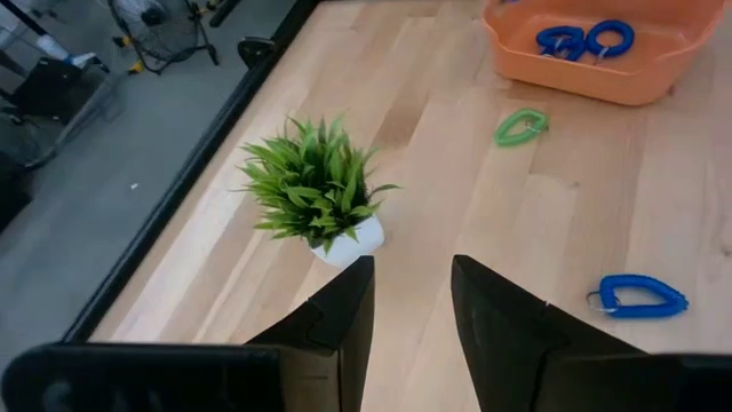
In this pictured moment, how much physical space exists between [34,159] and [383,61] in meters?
2.676

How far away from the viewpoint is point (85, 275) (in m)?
1.664

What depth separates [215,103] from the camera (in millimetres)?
2017

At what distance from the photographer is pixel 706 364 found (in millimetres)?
34

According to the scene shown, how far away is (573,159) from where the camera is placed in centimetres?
37.0

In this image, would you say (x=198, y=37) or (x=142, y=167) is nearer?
(x=142, y=167)

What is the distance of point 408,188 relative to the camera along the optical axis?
41.1cm

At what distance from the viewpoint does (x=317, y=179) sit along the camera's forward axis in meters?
0.302

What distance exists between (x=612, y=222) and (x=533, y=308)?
315 mm

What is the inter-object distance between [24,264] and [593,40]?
8.104 ft

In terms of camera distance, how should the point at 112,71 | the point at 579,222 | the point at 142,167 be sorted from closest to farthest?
the point at 579,222 < the point at 142,167 < the point at 112,71

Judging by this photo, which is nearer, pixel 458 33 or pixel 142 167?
pixel 458 33

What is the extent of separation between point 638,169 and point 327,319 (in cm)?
38.4

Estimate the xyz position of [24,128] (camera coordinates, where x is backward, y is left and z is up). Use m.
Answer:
(-2.426, 2.281, 0.537)

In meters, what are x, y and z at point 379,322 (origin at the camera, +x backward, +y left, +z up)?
(-0.345, -0.009, -0.105)

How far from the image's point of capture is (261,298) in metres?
0.397

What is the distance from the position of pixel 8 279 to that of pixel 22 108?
1.199 metres

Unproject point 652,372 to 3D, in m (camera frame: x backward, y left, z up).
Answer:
(-0.037, -0.029, -0.016)

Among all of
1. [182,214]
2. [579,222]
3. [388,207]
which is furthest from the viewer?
[182,214]

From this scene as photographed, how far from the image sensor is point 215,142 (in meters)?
0.542

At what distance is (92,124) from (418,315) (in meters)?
2.726

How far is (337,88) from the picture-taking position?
0.533 meters

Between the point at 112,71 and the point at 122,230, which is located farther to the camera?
the point at 112,71
